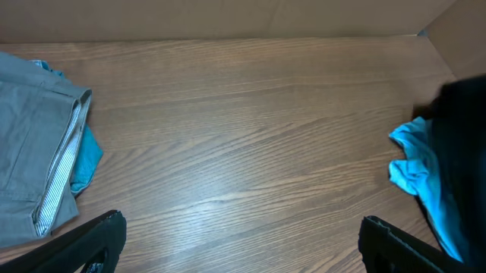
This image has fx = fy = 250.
### If the end effector travels 120 mm straight along where it's pointed, does it stop short of the fabric at (44, 105)?
(1) No
(2) Yes
(2)

### how much left or right till im lined up with the fabric at (44, 105)
(1) left 269 mm
(2) right 269 mm
(1)

